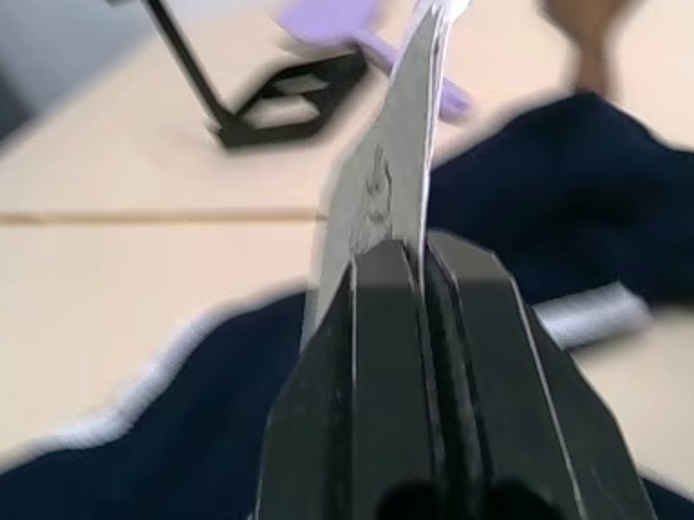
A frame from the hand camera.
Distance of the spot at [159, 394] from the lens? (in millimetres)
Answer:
The depth is 304mm.
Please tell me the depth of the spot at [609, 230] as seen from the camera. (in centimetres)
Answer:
The depth is 24.6cm.
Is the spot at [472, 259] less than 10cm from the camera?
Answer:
Yes
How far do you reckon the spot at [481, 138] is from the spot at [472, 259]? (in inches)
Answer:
roughly 8.2in
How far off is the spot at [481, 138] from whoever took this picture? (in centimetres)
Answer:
Depth: 28.3cm.
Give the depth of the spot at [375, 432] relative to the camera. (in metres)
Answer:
Close to 0.062m.
